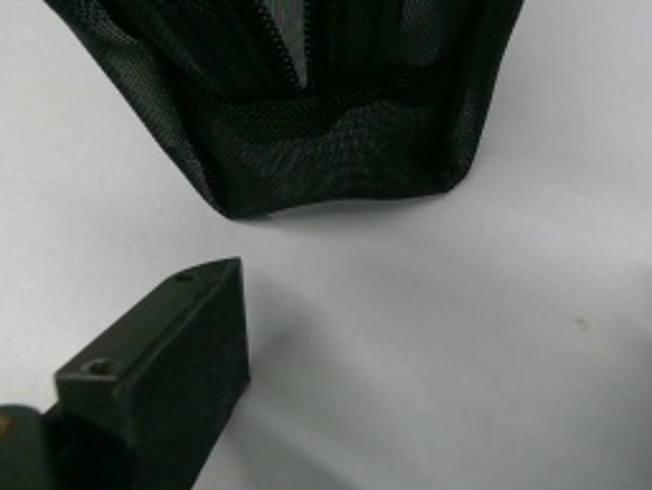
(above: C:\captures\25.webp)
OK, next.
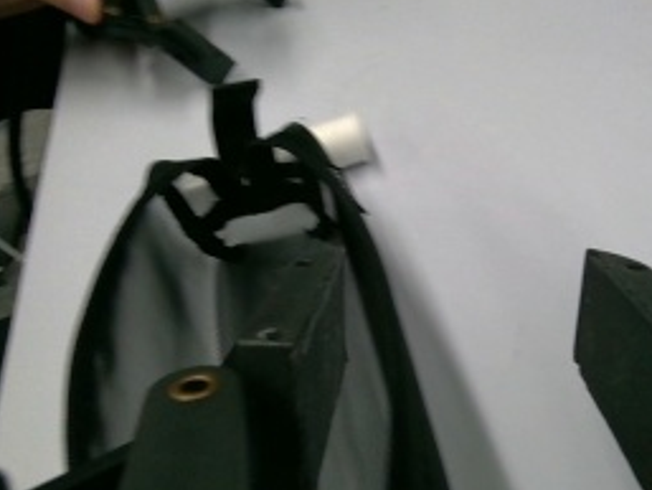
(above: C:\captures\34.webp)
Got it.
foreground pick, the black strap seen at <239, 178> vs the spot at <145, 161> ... The black strap seen at <239, 178>.
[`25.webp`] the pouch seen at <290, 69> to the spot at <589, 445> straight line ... 0.079 metres.
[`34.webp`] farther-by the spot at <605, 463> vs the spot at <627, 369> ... 0.091 metres.
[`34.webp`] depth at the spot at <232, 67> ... 0.348 metres.
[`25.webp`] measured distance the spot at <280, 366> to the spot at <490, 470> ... 0.043 metres.
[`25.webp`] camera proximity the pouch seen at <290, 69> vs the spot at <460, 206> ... The pouch seen at <290, 69>.
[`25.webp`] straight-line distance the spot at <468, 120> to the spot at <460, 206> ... 0.024 metres.
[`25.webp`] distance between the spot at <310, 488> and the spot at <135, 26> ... 0.076 metres.
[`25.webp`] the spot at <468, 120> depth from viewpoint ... 0.097 metres.
